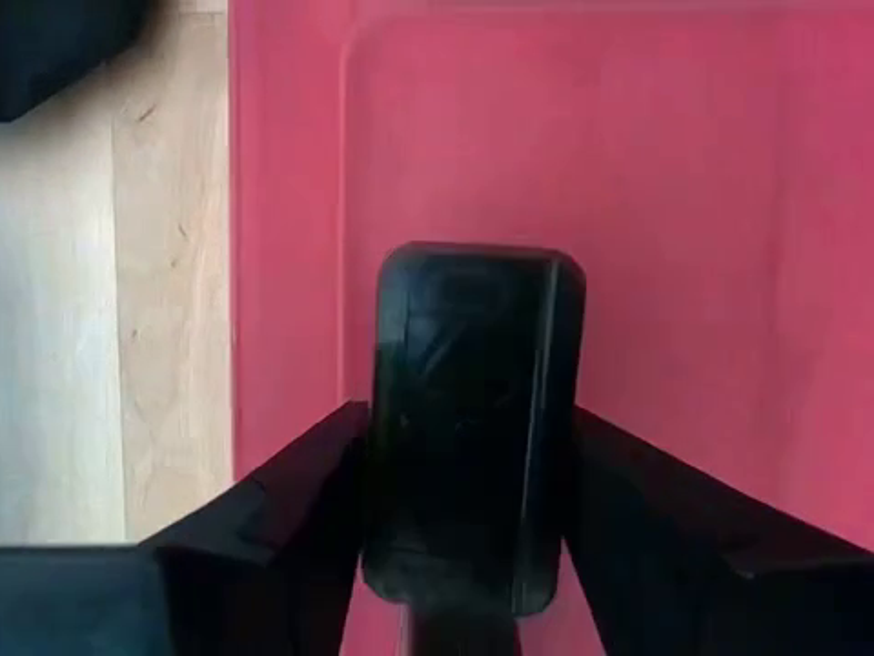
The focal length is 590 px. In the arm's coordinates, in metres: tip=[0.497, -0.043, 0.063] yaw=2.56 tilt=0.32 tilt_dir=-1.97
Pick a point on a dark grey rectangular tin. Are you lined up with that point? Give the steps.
Dark grey rectangular tin: at (472, 423)
Where the gripper would land: (455, 436)
Offset right in the image ~ 0.002 m
Offset up in the image ~ 0.006 m
Image right, in the arm's axes = (cos(yaw), sin(yaw)) = (cos(2.56), sin(2.56)) = (-0.836, 0.549)
Image up, in the arm's axes = (-sin(yaw), cos(yaw)) = (-0.549, -0.836)
Move = offset right * image right + offset up * image up = 0.002 * (-0.836, 0.549) + 0.006 * (-0.549, -0.836) = (-0.005, -0.004) m
Goal = tip + move = (0.497, -0.043) + (-0.005, -0.004) = (0.492, -0.047) m
Distance to move = sqrt((-0.005)**2 + (-0.004)**2) = 0.006 m
Lined up (within 0.02 m)? 0.006 < 0.02, so yes
